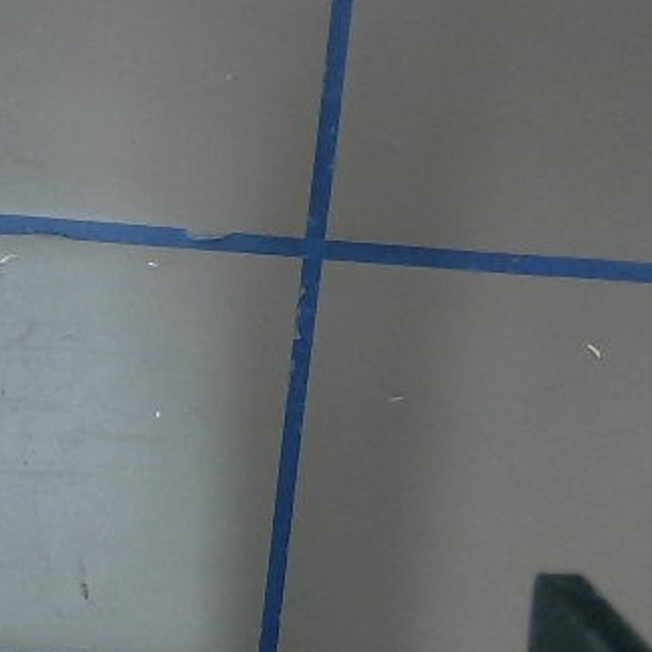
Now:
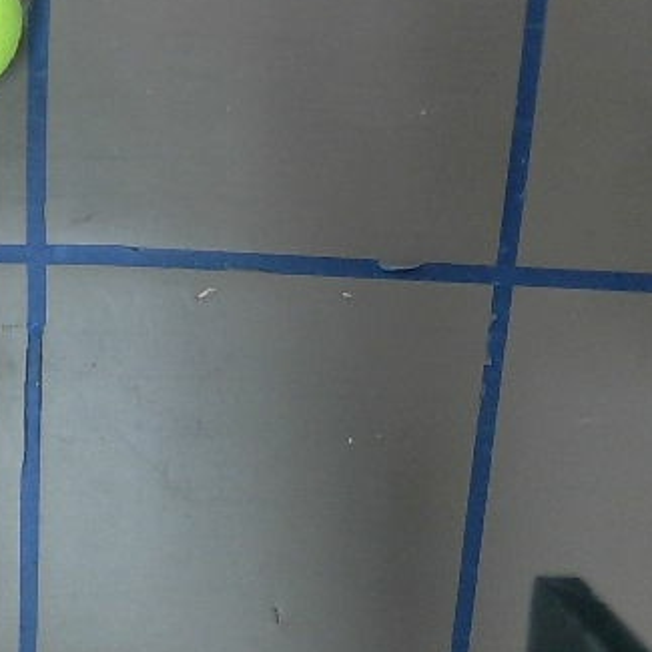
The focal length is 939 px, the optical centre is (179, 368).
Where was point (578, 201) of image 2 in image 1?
[388, 174]
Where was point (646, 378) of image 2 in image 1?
[457, 357]
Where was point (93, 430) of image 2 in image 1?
out of view
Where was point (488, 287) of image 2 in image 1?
[297, 260]
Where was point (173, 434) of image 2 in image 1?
out of view
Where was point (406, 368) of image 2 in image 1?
[214, 341]
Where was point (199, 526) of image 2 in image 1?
[5, 499]
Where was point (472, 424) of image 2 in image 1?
[281, 400]
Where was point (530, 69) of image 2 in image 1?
[338, 35]
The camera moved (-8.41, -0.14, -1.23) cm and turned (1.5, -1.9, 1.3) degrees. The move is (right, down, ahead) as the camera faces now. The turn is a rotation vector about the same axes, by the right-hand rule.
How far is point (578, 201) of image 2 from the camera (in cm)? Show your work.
In image 1: (388, 174)
Lens distortion: small
With the camera's turn undone = (388, 174) rotated by (-1.5, 1.9, -1.3) degrees = (416, 193)
Shift in x = 416 − 578 = -162 px
Pixels from centre = 416 − 179 = 237 px
Depth = (focal length × move right − pixels from centre × move ahead) ÷ shift = (939 × (-8.41) − 237 × (-1.23)) ÷ (-162) = (-7896.99 − (-291.51)) ÷ (-162) = -7605.48 ÷ (-162) = 46.9 cm
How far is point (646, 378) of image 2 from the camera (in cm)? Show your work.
In image 1: (457, 357)
Lens distortion: small
With the camera's turn undone = (457, 357) rotated by (-1.5, 1.9, -1.3) degrees = (491, 375)
Shift in x = 491 − 646 = -155 px
Pixels from centre = 491 − 179 = 312 px
Depth = (focal length × move right − pixels from centre × move ahead) ÷ shift = (939 × (-8.41) − 312 × (-1.23)) ÷ (-155) = (-7896.99 − (-383.76)) ÷ (-155) = -7513.23 ÷ (-155) = 48.5 cm
